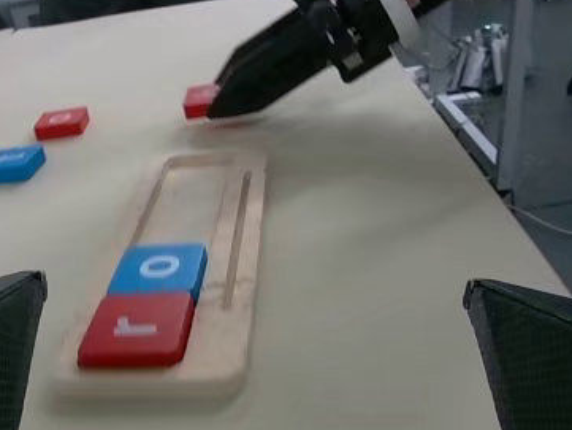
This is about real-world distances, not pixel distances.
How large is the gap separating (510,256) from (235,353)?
11.7cm

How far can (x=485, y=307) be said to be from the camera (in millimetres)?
101

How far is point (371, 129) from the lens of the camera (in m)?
0.365

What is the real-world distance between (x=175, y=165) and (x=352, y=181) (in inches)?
3.88

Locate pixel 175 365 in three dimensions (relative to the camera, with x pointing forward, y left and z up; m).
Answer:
(0.190, 0.035, -0.048)

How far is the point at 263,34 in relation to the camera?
13.91 inches

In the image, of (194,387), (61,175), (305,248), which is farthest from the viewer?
(61,175)

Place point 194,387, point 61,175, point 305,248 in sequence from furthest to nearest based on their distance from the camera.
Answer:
1. point 61,175
2. point 305,248
3. point 194,387

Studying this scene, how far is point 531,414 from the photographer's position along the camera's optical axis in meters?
0.087

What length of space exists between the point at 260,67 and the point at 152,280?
0.167 metres

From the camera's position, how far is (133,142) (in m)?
0.395

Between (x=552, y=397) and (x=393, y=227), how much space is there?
191 millimetres

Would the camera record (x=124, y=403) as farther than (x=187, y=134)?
No

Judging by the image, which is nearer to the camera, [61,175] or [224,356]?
[224,356]

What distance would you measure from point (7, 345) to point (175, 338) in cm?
11.7

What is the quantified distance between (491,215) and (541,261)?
0.120ft

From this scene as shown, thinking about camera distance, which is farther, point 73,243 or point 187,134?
point 187,134

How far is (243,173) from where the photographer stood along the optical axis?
0.324 metres

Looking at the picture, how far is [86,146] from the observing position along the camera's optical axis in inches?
15.63

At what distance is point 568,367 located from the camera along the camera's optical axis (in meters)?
0.078

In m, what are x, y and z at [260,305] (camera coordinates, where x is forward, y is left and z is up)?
(0.231, 0.010, -0.034)

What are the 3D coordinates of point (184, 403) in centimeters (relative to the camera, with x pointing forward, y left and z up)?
(19.0, 3.2, -6.0)

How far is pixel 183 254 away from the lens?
23.7 cm
